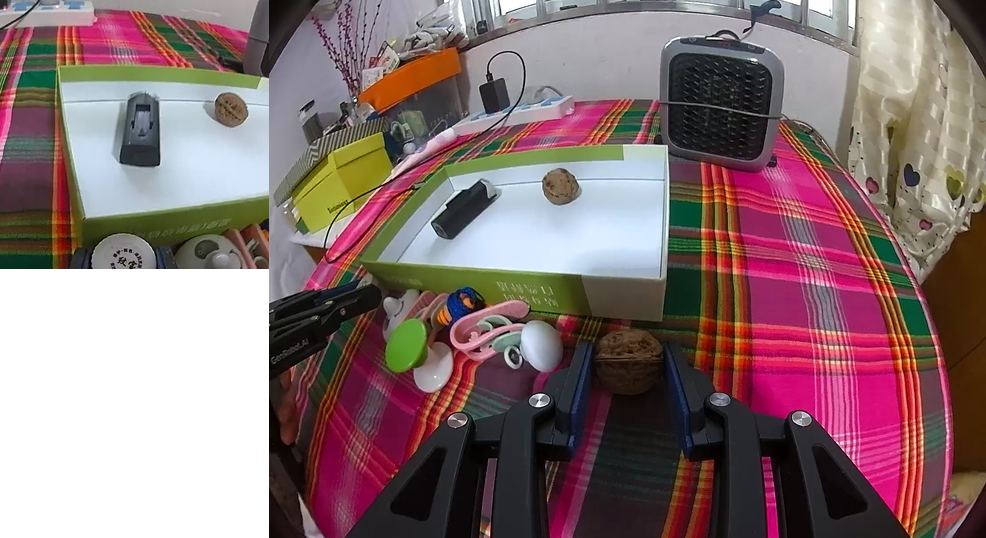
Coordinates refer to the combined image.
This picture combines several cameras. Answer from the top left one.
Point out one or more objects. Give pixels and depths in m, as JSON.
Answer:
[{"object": "white printed cap", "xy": [124, 266], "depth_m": 0.104}]

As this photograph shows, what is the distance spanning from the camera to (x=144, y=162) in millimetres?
190

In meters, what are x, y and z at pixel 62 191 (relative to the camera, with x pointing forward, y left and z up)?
(0.167, 0.044, -0.034)

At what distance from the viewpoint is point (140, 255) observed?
0.109m

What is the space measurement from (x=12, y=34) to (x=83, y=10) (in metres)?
0.109

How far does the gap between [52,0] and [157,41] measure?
0.180 m

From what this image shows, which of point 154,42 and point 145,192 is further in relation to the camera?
point 154,42

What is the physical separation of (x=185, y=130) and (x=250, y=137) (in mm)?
65

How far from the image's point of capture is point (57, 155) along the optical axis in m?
0.190

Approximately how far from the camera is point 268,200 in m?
0.145

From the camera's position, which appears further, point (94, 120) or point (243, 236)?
point (94, 120)

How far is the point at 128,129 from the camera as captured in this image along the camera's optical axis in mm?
191

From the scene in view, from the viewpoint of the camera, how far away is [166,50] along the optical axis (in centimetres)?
37.7

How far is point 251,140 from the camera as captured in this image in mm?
245

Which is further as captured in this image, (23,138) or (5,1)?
(5,1)

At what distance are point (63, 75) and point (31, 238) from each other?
13.4 cm

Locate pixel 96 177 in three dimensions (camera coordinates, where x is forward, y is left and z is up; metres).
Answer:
(0.178, 0.024, -0.027)

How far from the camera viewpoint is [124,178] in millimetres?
182
